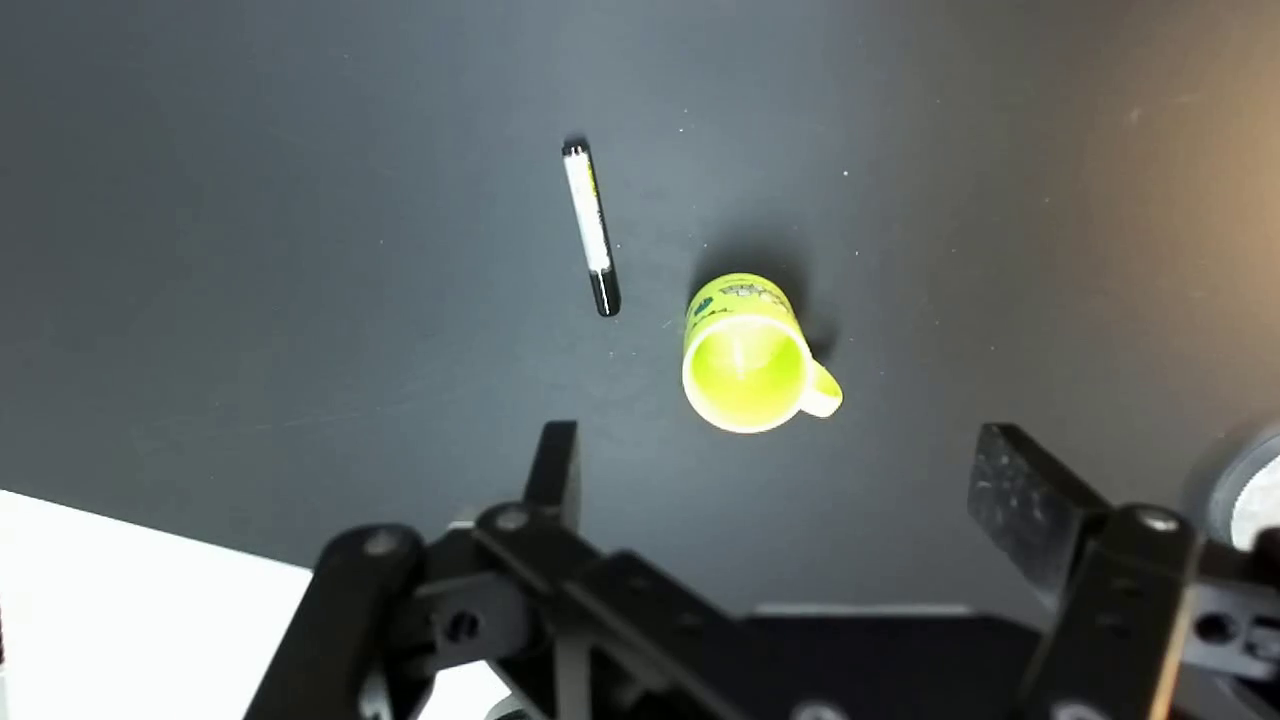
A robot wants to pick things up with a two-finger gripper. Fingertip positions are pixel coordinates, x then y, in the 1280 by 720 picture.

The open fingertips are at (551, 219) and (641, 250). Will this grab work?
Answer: Yes

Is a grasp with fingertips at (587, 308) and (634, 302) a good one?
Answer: No

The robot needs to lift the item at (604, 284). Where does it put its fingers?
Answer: [[570, 237], [620, 229]]

